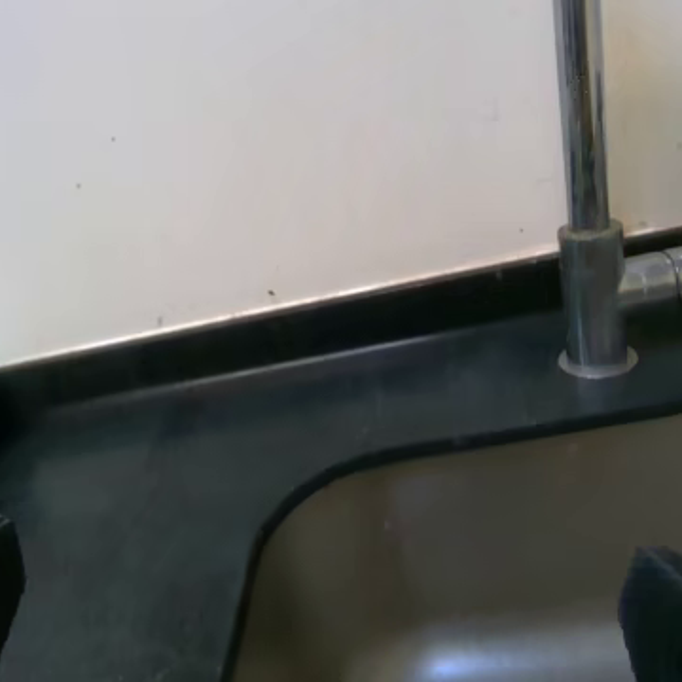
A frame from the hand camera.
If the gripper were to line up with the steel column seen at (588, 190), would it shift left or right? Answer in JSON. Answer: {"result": "right"}
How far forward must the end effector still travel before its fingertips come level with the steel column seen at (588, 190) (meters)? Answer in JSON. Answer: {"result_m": 0.285}
